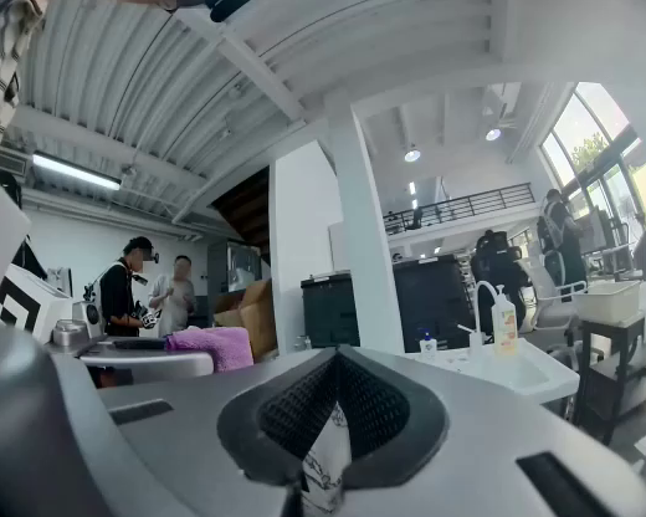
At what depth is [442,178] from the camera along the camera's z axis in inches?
210.85

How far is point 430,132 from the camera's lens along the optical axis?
458.8cm

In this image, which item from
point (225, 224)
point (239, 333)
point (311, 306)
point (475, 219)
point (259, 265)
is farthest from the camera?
point (475, 219)

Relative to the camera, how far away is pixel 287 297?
1.660 metres

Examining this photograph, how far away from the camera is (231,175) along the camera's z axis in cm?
205.2

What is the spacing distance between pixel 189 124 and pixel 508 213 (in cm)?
746.5

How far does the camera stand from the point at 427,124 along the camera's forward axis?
4320 mm

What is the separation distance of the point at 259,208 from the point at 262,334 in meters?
1.762

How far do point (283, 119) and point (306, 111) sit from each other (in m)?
0.241

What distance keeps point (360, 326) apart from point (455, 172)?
22.308 feet

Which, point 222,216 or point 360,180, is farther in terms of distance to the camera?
point 222,216

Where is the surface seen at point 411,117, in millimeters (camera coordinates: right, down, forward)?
(2424, -3949, 4143)

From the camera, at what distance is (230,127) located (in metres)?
1.613

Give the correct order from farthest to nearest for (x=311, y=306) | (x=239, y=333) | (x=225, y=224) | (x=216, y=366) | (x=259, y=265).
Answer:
(x=225, y=224) > (x=259, y=265) > (x=311, y=306) > (x=239, y=333) > (x=216, y=366)

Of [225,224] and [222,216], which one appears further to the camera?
[225,224]

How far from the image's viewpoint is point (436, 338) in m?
1.065

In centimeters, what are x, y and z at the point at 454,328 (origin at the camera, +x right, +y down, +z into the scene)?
(86.4, 47.5, 104.3)

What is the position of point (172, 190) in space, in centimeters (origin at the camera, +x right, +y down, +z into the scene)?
(-234.0, -102.1, 239.4)

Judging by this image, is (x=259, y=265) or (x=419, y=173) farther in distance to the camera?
(x=419, y=173)

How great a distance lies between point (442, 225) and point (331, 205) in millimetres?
4071

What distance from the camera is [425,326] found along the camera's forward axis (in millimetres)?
1104

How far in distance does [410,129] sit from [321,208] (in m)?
4.477

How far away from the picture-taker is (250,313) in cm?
156.3
